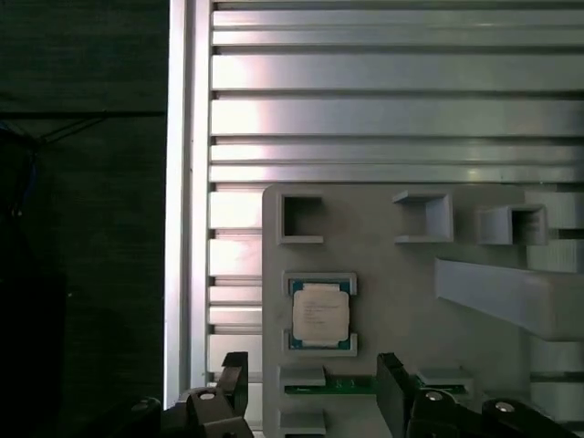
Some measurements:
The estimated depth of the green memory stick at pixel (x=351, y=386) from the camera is 274 millimetres.
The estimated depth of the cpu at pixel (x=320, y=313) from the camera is 280 millimetres.
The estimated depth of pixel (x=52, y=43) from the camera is 1207 millimetres.
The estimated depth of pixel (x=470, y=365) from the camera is 293 millimetres.
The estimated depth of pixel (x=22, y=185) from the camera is 1093 millimetres.
